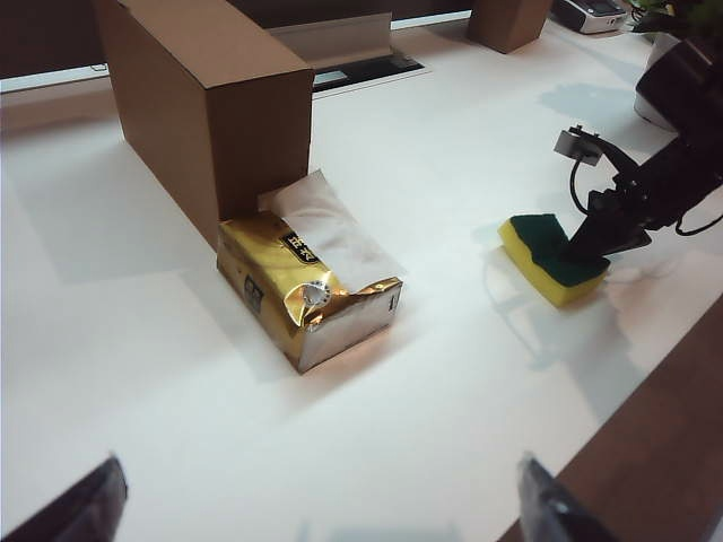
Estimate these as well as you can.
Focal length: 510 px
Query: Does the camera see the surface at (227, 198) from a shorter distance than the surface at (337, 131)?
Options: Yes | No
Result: Yes
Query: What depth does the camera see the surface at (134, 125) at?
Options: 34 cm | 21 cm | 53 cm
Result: 53 cm
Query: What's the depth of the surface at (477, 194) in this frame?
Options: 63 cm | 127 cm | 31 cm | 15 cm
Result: 63 cm
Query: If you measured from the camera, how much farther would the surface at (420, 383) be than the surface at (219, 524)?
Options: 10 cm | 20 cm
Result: 10 cm
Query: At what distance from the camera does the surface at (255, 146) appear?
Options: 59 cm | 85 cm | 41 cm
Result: 41 cm
